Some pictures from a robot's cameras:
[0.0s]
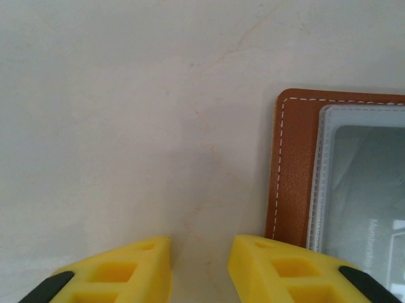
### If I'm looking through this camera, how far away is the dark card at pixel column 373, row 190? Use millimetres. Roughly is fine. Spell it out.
Seventy-eight millimetres

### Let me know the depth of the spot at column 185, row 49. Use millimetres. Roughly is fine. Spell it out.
Seventy-nine millimetres

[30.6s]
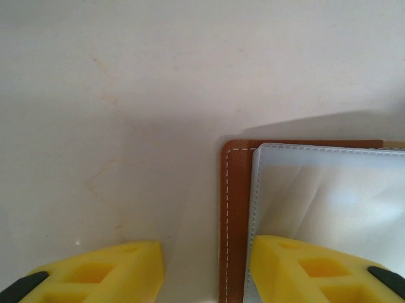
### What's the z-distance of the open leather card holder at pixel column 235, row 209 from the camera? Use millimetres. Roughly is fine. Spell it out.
Eighty millimetres

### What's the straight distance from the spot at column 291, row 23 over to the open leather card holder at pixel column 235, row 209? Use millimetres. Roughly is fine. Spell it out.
Sixty millimetres

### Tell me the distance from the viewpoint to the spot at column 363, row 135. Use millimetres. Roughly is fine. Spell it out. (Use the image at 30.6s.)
Eighty-five millimetres

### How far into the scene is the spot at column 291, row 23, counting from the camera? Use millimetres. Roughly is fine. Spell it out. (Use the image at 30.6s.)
Seventy-five millimetres

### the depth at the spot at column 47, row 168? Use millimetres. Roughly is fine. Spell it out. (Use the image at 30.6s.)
Seventy-one millimetres

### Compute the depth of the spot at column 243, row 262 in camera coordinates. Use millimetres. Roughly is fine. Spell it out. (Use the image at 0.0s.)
Seventy-six millimetres

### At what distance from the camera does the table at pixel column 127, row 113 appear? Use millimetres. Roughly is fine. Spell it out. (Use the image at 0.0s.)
Eighty-three millimetres

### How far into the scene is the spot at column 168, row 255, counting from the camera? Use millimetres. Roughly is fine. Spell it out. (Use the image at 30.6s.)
Eighty-two millimetres

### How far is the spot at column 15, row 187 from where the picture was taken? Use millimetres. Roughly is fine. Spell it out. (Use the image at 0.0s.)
Eighty-eight millimetres

